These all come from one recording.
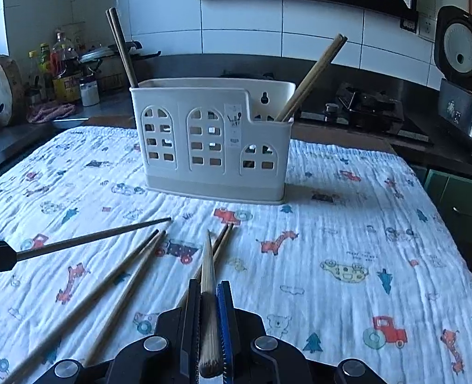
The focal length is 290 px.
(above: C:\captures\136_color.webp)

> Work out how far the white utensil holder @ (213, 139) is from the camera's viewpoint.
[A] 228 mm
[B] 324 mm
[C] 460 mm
B
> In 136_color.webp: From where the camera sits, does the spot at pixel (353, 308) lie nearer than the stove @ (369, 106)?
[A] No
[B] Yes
B
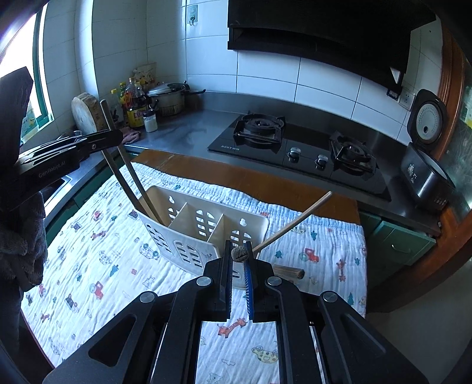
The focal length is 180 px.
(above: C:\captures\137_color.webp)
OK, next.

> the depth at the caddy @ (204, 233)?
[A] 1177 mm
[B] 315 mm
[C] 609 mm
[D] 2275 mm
B
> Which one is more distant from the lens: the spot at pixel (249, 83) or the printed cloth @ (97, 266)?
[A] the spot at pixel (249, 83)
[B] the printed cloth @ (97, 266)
A
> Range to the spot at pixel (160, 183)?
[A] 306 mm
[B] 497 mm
B
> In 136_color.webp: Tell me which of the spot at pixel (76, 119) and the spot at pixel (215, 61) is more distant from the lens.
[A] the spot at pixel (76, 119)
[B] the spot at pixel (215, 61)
B
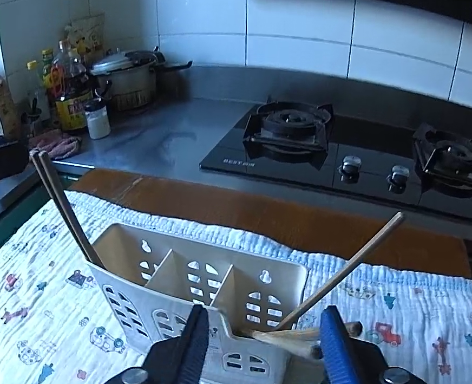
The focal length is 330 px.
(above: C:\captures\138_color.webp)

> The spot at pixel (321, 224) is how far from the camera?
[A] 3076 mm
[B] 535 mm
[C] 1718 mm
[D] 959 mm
B
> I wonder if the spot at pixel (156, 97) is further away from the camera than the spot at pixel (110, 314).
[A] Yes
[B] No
A
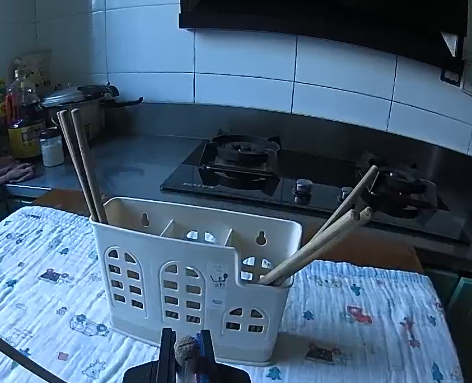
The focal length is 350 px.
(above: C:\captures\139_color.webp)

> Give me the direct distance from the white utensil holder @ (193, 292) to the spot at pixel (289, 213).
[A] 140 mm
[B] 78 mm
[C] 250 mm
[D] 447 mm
D
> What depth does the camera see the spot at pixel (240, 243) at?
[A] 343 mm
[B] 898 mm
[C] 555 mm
A
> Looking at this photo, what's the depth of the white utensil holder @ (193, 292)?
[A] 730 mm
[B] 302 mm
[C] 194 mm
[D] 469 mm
B
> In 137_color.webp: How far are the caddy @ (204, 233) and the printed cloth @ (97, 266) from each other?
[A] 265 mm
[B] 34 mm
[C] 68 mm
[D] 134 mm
A
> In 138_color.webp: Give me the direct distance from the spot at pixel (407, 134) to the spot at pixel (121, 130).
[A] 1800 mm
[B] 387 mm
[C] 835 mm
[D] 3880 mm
C
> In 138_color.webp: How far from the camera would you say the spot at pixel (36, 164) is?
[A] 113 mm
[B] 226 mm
B
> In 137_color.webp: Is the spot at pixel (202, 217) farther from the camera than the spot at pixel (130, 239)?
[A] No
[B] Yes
A
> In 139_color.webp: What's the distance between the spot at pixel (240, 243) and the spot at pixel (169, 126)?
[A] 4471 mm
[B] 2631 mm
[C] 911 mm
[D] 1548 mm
C
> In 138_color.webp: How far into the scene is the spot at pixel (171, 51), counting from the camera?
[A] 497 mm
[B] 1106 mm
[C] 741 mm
B
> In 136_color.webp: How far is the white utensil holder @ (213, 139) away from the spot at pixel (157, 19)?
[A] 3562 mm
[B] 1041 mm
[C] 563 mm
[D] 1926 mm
B
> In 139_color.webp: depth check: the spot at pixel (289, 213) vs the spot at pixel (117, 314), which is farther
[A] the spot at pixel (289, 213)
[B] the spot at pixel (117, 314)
A
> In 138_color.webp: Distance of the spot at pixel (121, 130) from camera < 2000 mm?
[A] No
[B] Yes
B
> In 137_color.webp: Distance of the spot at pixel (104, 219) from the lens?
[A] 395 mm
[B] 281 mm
A
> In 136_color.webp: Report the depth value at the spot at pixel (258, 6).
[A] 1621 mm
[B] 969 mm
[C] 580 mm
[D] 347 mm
B
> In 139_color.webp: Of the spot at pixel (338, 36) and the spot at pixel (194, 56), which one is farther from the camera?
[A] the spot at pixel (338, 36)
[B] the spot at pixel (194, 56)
B
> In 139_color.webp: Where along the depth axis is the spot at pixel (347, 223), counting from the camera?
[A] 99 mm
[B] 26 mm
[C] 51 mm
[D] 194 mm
D
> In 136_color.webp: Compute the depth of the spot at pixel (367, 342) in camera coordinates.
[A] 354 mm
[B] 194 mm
B
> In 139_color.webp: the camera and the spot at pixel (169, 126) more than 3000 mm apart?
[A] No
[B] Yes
A
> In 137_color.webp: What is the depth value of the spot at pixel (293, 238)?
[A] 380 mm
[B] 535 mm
A
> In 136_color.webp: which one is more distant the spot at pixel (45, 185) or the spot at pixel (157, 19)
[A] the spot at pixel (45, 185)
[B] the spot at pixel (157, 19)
B
